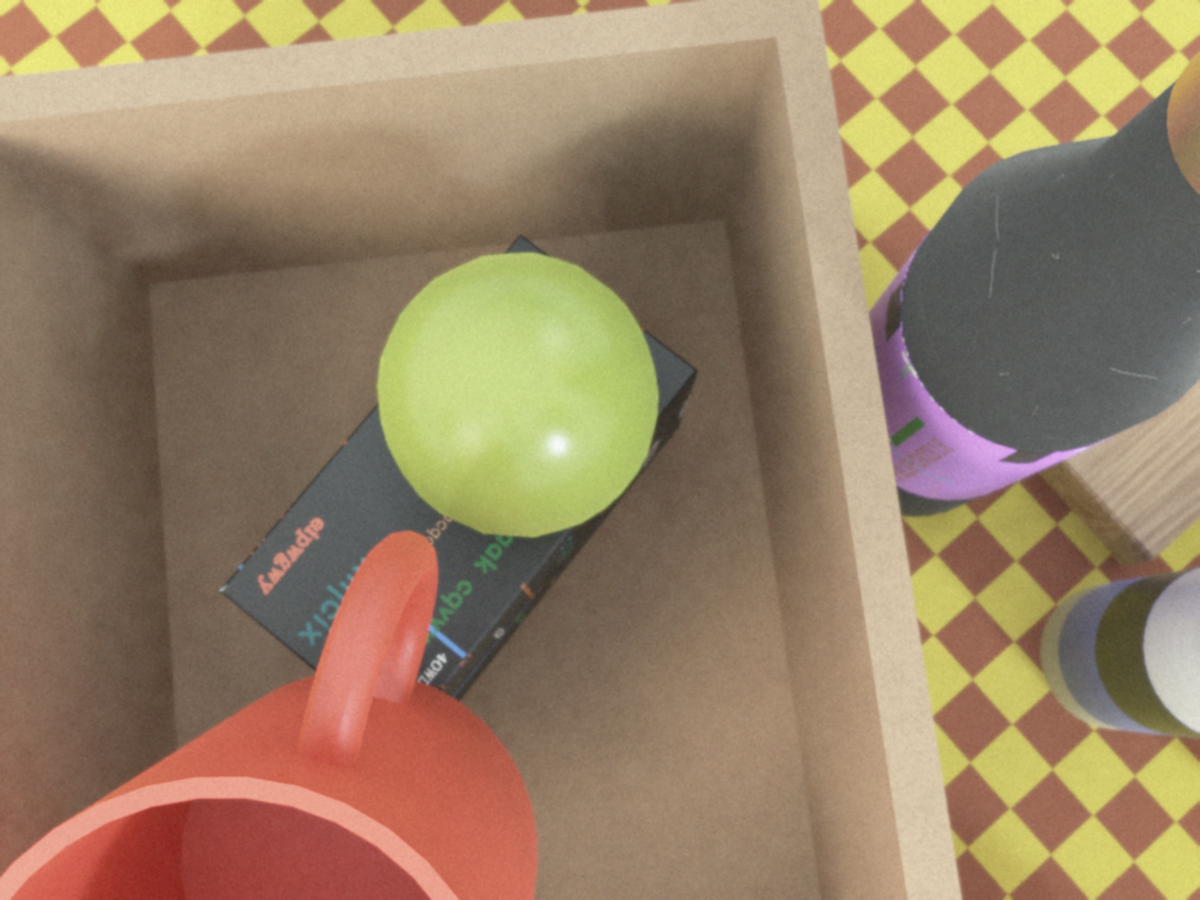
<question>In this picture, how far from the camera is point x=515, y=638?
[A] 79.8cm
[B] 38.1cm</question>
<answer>[B]</answer>
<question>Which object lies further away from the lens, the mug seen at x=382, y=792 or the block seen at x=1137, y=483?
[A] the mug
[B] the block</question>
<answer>[B]</answer>
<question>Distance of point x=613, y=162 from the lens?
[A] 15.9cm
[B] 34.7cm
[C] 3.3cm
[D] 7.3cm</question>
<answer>[B]</answer>
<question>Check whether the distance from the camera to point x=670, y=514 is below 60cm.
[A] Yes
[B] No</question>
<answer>[A]</answer>
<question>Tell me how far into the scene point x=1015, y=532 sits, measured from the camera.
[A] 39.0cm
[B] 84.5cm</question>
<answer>[A]</answer>
